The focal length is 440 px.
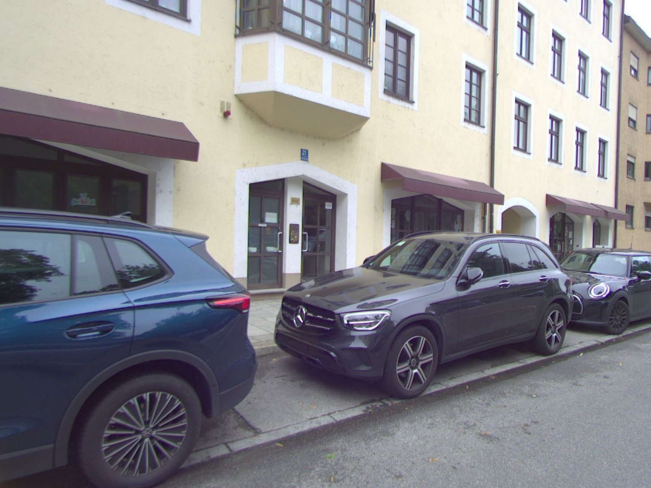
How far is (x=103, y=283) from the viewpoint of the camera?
2.71 metres

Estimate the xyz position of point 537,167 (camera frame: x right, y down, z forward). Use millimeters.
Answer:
(8320, -2882, 16585)

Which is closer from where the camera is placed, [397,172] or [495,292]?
[495,292]

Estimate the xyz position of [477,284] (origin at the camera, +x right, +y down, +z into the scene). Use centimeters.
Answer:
(172, 44, 479)

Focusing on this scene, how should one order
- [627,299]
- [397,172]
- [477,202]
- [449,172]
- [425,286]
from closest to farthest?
[425,286] → [627,299] → [397,172] → [449,172] → [477,202]

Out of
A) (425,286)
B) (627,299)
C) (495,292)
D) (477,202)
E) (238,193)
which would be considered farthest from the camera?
(477,202)

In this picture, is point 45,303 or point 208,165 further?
point 208,165

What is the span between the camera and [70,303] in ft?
8.34

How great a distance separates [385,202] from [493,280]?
6664 mm

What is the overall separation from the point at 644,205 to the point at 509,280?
2586 centimetres

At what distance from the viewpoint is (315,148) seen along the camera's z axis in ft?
32.7

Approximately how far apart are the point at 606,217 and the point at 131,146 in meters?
22.7

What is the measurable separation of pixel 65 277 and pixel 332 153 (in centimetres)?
811

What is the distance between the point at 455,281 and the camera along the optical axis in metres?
4.65

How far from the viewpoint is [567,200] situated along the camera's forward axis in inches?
652

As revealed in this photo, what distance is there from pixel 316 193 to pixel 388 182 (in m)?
1.99

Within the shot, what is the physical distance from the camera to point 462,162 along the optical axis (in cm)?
1350

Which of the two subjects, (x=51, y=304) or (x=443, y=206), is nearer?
(x=51, y=304)

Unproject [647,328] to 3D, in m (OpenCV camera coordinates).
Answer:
(5.92, 1.48, 7.62)

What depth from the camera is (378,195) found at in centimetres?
1132

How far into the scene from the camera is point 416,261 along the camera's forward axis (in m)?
6.52

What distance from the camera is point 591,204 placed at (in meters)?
18.2

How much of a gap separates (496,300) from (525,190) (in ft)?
41.7
